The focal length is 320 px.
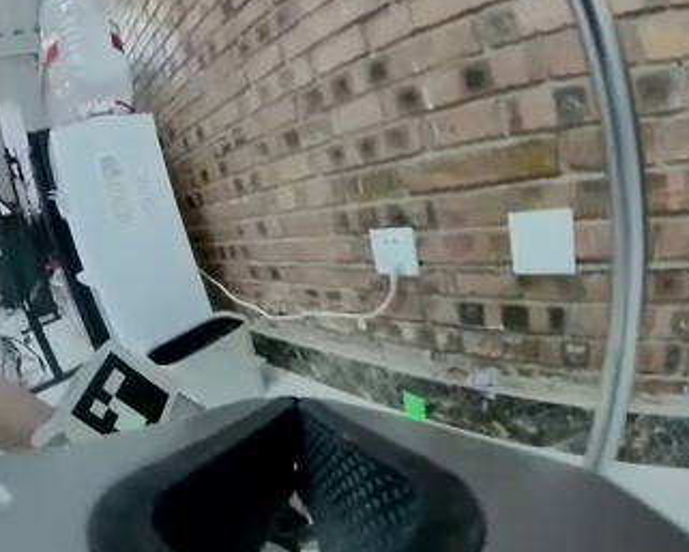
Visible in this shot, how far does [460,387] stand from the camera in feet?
1.975

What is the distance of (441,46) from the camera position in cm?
40.0

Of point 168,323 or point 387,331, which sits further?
point 168,323

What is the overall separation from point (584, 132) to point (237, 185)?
75.2 centimetres

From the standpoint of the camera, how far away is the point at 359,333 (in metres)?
0.737

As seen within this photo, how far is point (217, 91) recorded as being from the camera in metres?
0.705

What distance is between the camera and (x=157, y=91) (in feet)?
2.872

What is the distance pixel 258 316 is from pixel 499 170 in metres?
0.773

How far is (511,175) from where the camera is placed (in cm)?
42.5

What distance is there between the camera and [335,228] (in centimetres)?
65.9

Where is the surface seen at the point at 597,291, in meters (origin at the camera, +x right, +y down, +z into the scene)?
(0.358, 0.027, 0.411)

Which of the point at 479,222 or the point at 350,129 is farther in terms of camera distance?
the point at 350,129

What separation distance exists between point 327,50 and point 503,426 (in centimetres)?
75.7

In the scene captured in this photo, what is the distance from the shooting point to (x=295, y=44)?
526mm

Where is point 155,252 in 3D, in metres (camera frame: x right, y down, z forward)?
(-0.508, -0.057, 0.786)

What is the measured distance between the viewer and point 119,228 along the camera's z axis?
0.705m

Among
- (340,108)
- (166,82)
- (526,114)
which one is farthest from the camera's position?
(166,82)

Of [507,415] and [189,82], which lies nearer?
[507,415]

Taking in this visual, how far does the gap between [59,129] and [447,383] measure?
3.464 feet

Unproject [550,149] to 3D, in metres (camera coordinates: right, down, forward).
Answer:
(0.276, -0.160, 0.382)

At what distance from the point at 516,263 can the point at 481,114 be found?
22.0cm

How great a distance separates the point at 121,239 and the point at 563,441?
105.1 cm

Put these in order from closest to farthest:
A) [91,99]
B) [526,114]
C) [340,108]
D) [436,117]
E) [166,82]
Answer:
[526,114], [436,117], [340,108], [91,99], [166,82]
